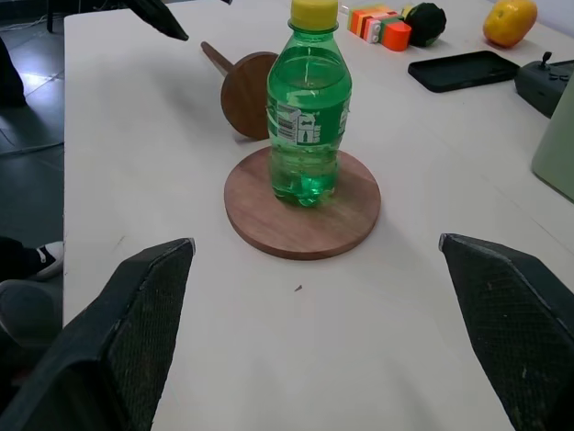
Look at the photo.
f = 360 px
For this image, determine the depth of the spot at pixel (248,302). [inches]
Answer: 10.1 inches or so.
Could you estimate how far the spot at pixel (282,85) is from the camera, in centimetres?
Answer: Looks like 23.4 centimetres.
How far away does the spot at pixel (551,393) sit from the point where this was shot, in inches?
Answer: 2.4 inches.
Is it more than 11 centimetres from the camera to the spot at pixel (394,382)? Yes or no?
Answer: yes
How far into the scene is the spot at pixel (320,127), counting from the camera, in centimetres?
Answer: 24.4 centimetres, roughly.
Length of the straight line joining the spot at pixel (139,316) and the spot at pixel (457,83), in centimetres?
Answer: Approximately 51.0 centimetres.
